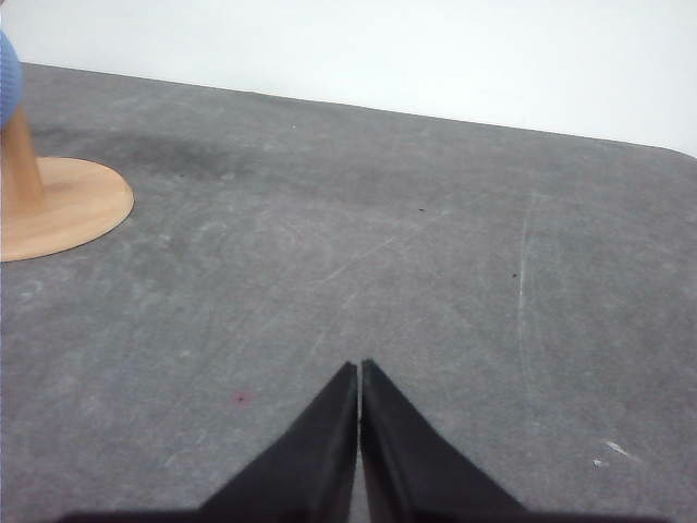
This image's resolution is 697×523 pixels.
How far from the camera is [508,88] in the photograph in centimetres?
66.9

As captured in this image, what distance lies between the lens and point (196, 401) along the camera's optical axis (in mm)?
251

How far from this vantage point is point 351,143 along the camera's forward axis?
579 mm

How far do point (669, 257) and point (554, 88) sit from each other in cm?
32.7

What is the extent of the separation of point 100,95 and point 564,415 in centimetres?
63.6

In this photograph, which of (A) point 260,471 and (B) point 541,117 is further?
(B) point 541,117

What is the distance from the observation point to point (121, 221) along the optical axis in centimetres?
38.4

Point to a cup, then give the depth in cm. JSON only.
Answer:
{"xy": [7, 76], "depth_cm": 28.8}

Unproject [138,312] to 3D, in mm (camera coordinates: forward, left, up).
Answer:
(302, 134, -32)

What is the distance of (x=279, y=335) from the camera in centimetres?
29.8

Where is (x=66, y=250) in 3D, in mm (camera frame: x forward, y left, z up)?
(347, 204, 7)

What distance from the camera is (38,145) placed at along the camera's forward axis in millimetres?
485

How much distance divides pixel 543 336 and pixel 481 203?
190mm

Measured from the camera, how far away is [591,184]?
0.55m

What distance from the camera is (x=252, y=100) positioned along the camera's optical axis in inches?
26.49

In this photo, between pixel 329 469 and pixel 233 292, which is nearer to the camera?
pixel 329 469

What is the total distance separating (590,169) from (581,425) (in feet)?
1.34

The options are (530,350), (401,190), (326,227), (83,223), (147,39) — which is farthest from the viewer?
(147,39)
